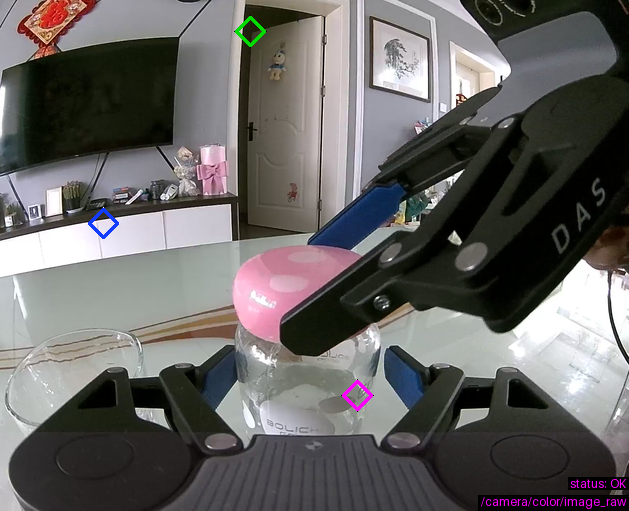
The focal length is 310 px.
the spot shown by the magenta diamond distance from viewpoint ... 11 centimeters.
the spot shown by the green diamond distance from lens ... 348 centimeters.
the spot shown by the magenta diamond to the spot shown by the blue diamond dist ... 198 centimeters.
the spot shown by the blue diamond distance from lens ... 157 centimeters.
